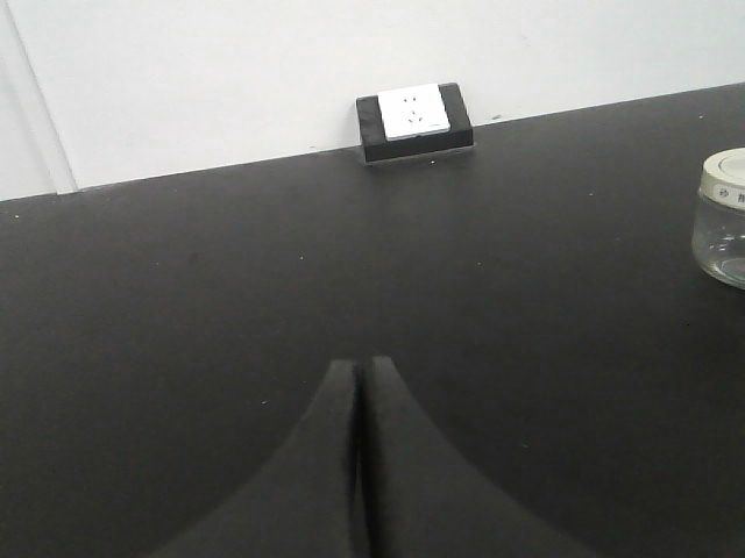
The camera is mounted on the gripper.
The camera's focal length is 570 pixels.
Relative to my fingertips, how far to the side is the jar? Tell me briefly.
Just about 23.9 centimeters to the right.
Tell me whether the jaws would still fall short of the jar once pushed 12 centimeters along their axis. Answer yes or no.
Yes
